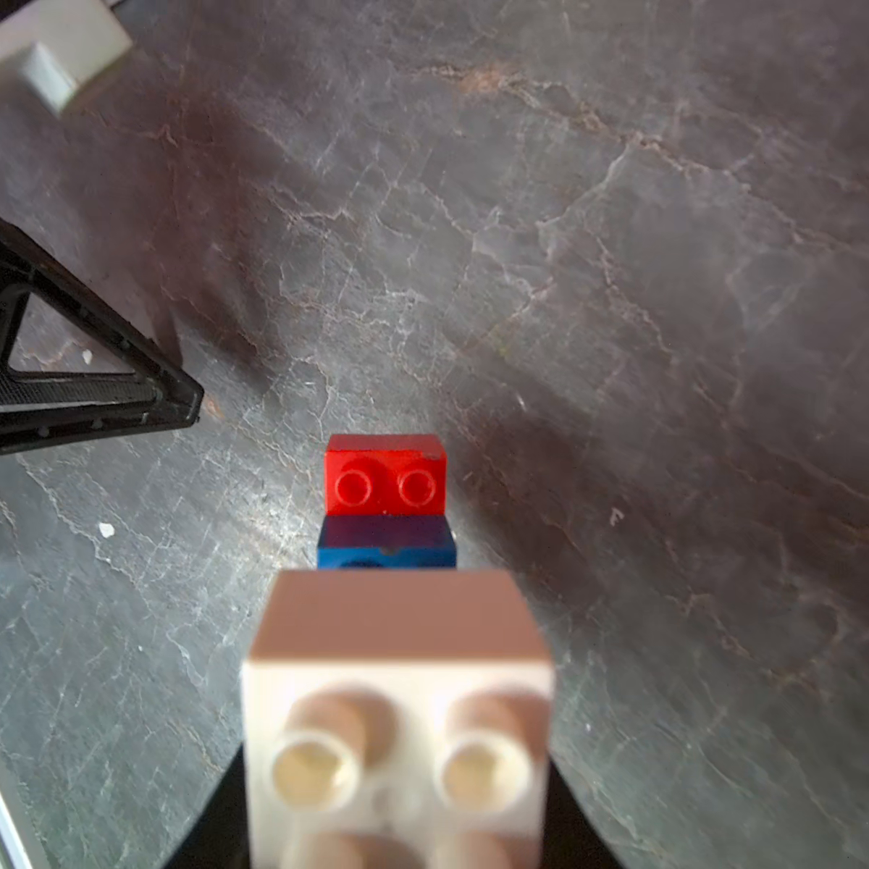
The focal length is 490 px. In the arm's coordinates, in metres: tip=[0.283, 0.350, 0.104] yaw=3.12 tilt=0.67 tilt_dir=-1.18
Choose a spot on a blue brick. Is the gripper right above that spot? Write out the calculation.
Blue brick: pixel (360, 541)
Going straight down, the gripper lands at: (454, 608)
Gap right in the picture ~ -0.010 m
Gap up in the picture ~ 0.028 m
Picture right, in the arm's axes = (cos(yaw), sin(yaw)) = (cos(3.12), sin(3.12)) = (-1.000, 0.022)
Picture up, in the arm's axes = (-sin(yaw), cos(yaw)) = (-0.022, -1.000)
Move = gap right * picture right + gap up * picture up = -0.010 * (-1.000, 0.022) + 0.028 * (-0.022, -1.000) = (0.009, -0.028) m
Goal = tip + move = (0.283, 0.350) + (0.009, -0.028) = (0.292, 0.322) m
Distance to move = sqrt(0.009**2 + (-0.028)**2) = 0.029 m
Lined up (within 0.02 m)? 0.029 >= 0.02, so no
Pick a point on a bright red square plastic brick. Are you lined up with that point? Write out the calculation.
Bright red square plastic brick: pixel (384, 472)
Going straight down, the gripper lands at: (454, 608)
Gap right in the picture ~ -0.008 m
Gap up in the picture ~ 0.044 m
Picture right, in the arm's axes = (cos(yaw), sin(yaw)) = (cos(3.12), sin(3.12)) = (-1.000, 0.022)
Picture up, in the arm's axes = (-sin(yaw), cos(yaw)) = (-0.022, -1.000)
Move = gap right * picture right + gap up * picture up = -0.008 * (-1.000, 0.022) + 0.044 * (-0.022, -1.000) = (0.007, -0.044) m
Goal = tip + move = (0.283, 0.350) + (0.007, -0.044) = (0.290, 0.306) m
Distance to move = sqrt(0.007**2 + (-0.044)**2) = 0.045 m
Lined up (within 0.02 m)? 0.045 >= 0.02, so no
